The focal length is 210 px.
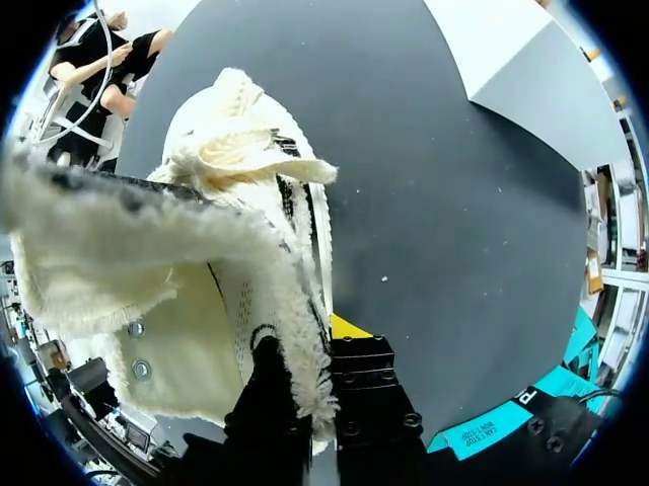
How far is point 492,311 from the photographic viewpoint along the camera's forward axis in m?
0.142

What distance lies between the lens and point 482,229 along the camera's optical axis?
0.141m

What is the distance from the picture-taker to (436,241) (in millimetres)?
142

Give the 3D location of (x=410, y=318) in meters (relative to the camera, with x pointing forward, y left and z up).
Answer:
(0.142, -0.064, -0.058)

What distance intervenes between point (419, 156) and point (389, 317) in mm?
121

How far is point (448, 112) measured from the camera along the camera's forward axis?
0.140m

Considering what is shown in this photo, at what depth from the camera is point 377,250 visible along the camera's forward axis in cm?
14.2

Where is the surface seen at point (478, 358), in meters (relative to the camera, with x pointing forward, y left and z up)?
(0.142, -0.148, -0.115)

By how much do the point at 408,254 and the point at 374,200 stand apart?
0.145ft

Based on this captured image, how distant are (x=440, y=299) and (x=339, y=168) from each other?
0.123 metres

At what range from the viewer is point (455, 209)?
0.463 feet

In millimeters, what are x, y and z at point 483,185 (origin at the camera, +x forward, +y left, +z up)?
(141, -135, 46)

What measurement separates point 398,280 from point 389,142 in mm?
101

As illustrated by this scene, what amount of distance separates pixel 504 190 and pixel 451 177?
66 millimetres

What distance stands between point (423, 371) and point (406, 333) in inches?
1.83

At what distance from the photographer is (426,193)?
0.141 m

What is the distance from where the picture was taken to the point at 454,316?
142 millimetres

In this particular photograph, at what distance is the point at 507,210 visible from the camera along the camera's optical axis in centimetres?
14.1
